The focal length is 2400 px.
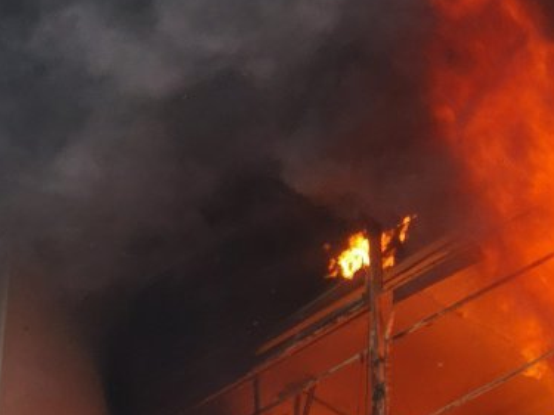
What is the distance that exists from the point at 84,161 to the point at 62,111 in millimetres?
393

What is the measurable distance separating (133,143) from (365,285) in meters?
2.01

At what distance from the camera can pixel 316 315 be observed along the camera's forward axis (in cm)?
1708

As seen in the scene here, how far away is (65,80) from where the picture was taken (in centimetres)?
1724

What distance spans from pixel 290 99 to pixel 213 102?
55cm

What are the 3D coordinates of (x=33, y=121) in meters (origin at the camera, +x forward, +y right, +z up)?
(17.41, -1.75, 0.62)

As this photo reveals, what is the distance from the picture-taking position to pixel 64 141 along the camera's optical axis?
17371 mm

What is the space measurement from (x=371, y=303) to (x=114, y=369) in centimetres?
209

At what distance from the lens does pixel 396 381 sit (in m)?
18.5

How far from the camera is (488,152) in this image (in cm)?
1712

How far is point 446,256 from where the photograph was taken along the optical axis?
1696 centimetres

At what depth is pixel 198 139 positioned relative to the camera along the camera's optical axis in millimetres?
17395

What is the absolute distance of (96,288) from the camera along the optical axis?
57.4 feet

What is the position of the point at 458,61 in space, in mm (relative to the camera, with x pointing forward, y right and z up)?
(17144, 1297, 1044)

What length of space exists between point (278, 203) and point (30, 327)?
2.02 meters

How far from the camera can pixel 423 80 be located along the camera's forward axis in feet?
56.6

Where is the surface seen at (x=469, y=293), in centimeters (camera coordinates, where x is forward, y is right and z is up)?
(1773, 142, -63)

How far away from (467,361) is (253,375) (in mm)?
2188
